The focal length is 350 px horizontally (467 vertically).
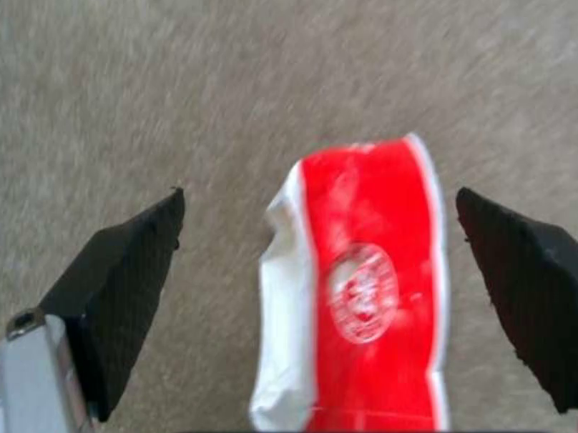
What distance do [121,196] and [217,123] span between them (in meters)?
0.072

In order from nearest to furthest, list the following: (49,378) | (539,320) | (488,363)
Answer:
(49,378), (539,320), (488,363)

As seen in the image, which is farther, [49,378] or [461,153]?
[461,153]

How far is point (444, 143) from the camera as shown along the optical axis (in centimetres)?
22.7

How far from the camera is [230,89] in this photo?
9.32 inches

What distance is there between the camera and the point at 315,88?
0.772 feet

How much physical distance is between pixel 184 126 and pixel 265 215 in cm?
7.2

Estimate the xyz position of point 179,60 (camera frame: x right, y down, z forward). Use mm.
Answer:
(-76, -82, 241)

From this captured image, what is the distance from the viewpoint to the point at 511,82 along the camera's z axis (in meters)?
0.234

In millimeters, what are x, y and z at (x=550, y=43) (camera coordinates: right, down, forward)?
(185, -92, 239)

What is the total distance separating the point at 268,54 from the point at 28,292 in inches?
7.52

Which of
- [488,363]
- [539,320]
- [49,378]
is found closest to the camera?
[49,378]

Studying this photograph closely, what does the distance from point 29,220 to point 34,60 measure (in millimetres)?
88

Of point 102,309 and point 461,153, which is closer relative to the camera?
point 102,309

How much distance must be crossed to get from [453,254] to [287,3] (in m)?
0.172

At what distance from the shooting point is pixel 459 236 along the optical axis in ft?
0.711

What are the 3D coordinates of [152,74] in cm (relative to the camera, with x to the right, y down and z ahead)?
(-9.5, -7.4, 24.0)

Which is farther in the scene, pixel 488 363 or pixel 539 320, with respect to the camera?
pixel 488 363

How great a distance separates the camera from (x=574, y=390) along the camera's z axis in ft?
0.254

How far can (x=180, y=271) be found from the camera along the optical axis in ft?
0.710

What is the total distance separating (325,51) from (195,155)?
0.104 metres

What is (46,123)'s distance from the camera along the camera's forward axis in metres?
0.236

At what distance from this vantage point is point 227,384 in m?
0.204
